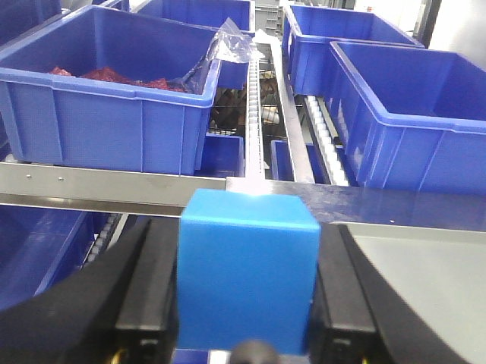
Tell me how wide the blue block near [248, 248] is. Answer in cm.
3.4
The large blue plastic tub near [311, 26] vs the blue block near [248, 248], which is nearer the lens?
blue block
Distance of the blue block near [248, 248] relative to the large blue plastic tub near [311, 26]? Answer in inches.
53.2
